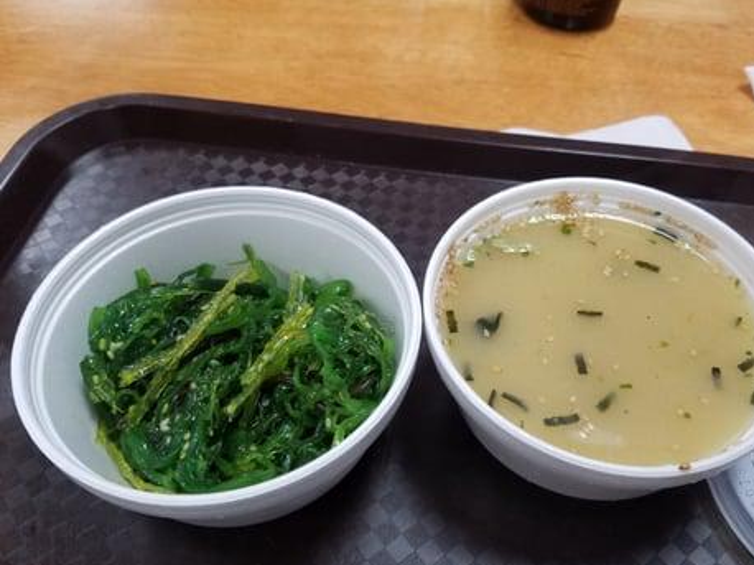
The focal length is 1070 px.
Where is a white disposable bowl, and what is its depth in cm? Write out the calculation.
Pixel: (170, 256)
Edge pixels: (15, 404), (397, 252)
Size in pixels = √((397 - 15)² + (404 - 252)²) = 411 px
Physical size ≈ 11.8 cm
Depth = focal length · physical size / size in pixels = 1070 · 11.8 / 411 = 30.7 cm
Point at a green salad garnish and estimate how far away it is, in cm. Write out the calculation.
Pixel: (231, 374)
Edge pixels: (89, 397), (392, 348)
Size in pixels = √((392 - 89)² + (397 - 348)²) = 307 px
Physical size ≈ 8.7 cm
Depth = focal length · physical size / size in pixels = 1070 · 8.7 / 307 = 30.3 cm
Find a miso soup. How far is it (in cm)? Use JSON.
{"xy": [606, 336], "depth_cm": 31.2}
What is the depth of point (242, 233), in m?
0.329
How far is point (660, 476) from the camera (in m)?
0.272
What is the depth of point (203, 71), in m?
0.430
